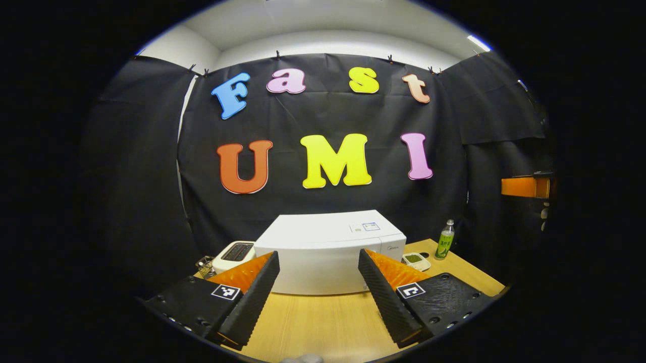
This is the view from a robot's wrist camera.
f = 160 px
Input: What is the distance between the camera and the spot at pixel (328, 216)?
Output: 56.2 cm
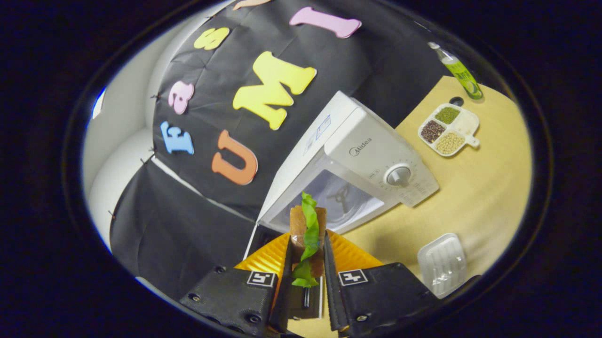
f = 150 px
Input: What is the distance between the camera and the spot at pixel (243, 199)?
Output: 104.3 cm
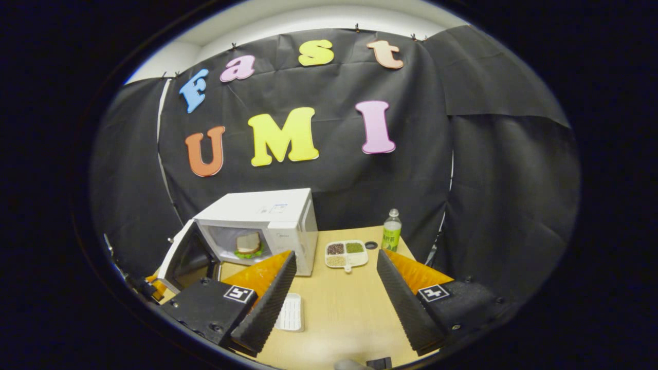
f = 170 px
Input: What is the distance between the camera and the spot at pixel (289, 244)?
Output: 42.1 cm
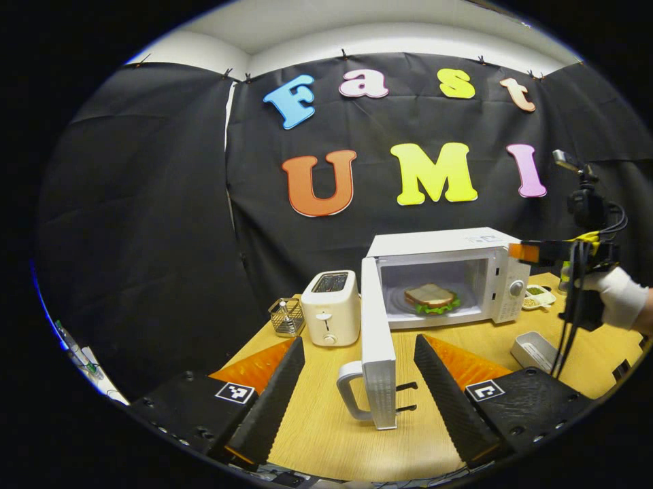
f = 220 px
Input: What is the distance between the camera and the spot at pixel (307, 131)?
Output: 80.2 cm
